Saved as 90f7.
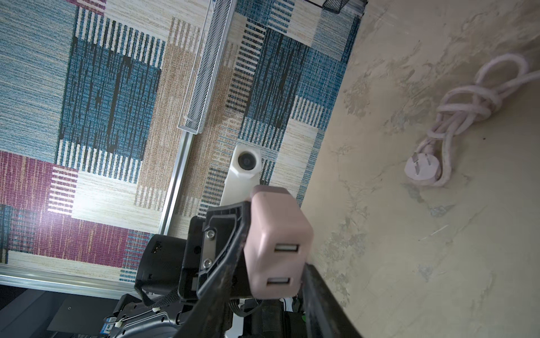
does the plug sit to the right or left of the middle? right
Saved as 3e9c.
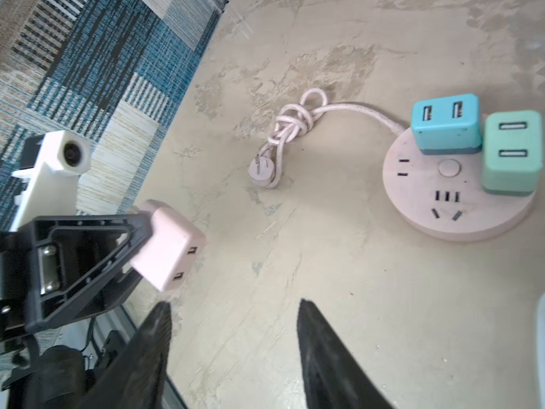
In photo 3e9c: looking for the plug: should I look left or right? right
